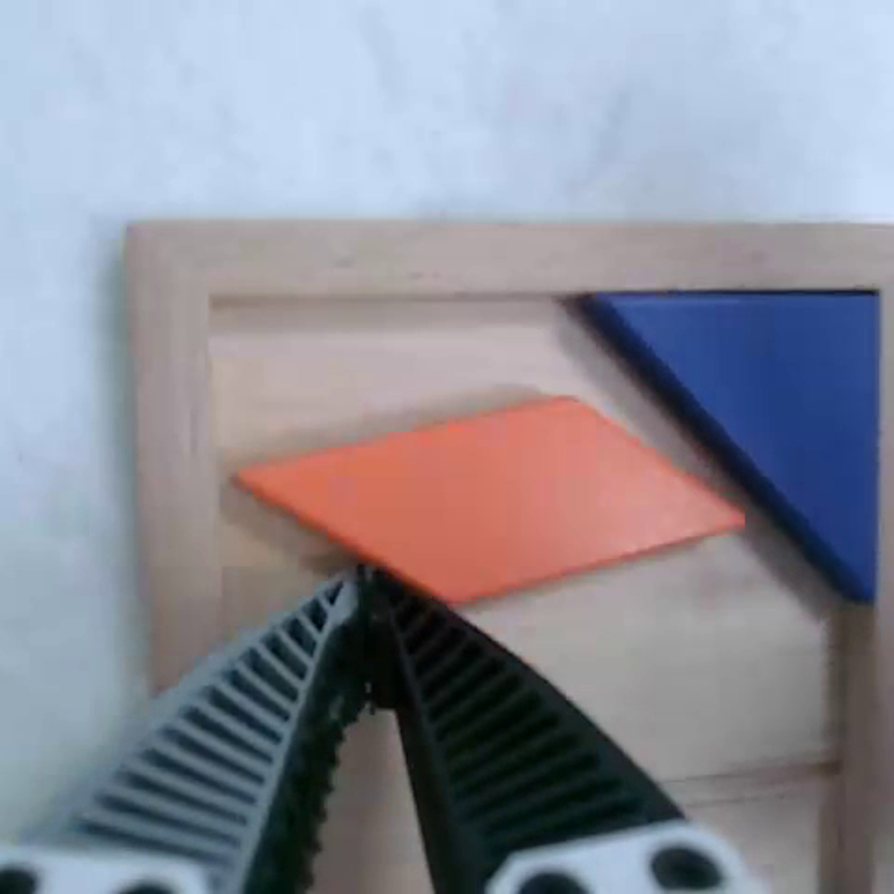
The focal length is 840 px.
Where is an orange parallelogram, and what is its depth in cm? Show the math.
Pixel: (494, 500)
Edges: (470, 413), (512, 591)
Span in pixels = sqrt((512 - 470)**2 + (591 - 413)**2) = 183 px
Physical span ~ 2.9 cm
Depth = focal length * physical span / span in pixels = 840 * 2.9 / 183 = 13.3 cm
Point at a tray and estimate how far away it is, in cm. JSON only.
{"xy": [168, 464], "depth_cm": 12.6}
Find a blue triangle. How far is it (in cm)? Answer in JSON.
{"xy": [772, 401], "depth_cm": 14.3}
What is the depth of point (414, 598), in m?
0.13
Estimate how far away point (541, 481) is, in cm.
13.7
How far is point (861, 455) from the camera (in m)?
0.15
